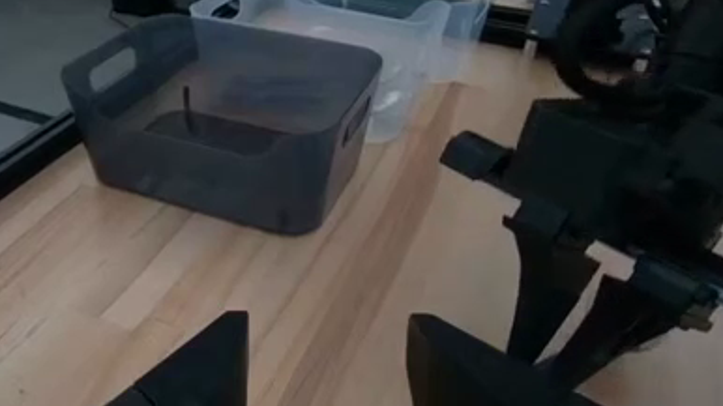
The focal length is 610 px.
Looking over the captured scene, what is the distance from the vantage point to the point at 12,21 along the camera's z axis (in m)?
2.83

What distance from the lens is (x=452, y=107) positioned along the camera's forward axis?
1.873 feet

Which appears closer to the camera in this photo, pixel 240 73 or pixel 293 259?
pixel 293 259

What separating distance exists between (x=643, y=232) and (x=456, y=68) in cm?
43.0

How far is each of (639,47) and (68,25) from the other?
9.372 feet

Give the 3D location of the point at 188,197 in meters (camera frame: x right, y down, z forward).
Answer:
(-0.117, -0.004, 0.398)

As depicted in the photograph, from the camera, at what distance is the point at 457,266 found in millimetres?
392

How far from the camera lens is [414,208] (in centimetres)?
43.7

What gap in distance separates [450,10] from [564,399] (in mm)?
552

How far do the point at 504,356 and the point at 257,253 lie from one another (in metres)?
0.30

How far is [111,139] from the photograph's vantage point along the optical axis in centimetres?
38.9

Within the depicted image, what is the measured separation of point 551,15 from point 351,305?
491 mm

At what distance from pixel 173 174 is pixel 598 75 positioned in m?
0.47

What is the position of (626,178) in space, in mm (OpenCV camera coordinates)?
(88, -8, 216)

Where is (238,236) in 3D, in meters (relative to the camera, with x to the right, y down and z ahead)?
(-0.081, 0.022, 0.393)

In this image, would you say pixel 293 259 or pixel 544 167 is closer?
pixel 544 167

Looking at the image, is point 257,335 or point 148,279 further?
point 148,279

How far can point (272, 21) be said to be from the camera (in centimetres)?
61.0

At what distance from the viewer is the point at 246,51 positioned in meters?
0.48

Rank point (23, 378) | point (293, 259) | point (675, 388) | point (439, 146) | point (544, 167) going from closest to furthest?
point (544, 167), point (23, 378), point (675, 388), point (293, 259), point (439, 146)

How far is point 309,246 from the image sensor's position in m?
0.39

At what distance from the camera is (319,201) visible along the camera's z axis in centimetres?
38.9

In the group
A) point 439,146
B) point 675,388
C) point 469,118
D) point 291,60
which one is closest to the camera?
point 675,388
